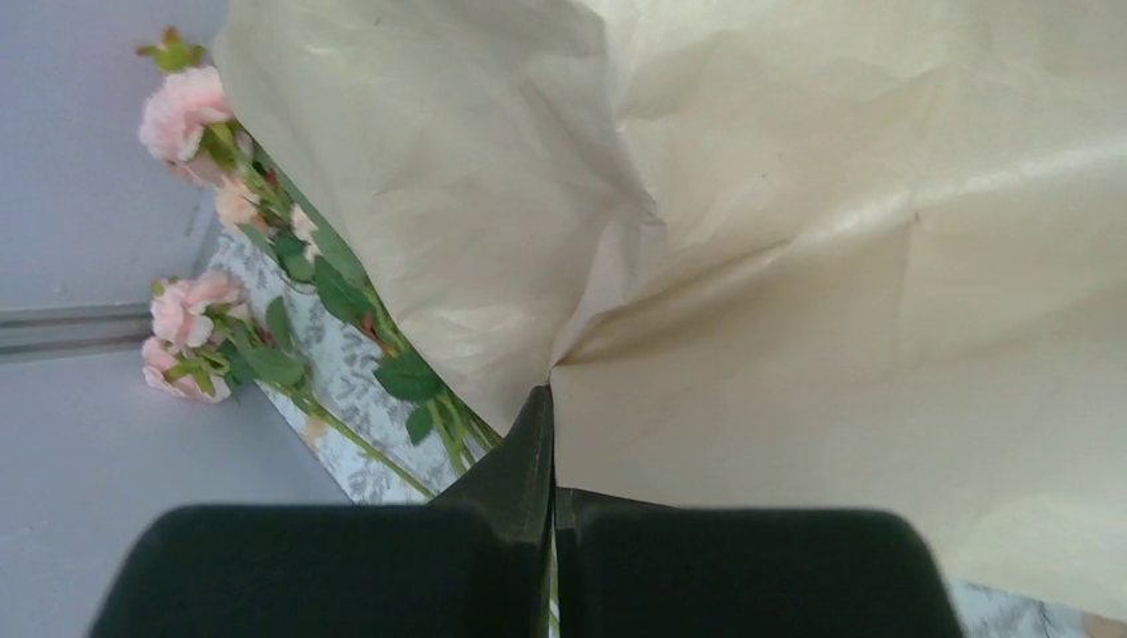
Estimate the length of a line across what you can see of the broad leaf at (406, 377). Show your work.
True span ≈ 3.1 cm
Edge pixels: (390, 358), (426, 399)
Apparent span = √((426 − 390)² + (399 − 358)²) = 55 px
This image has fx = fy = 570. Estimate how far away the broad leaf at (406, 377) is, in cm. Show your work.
Depth = focal length × true span ÷ apparent span = 570 × 3.1 ÷ 55 = 32.1 cm
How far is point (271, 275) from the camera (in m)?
0.48
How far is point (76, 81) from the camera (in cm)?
38.6
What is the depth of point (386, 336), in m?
0.35
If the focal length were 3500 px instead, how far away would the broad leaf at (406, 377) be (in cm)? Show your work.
Depth = focal length × true span ÷ apparent span = 3500 × 3.1 ÷ 55 = 197.3 cm
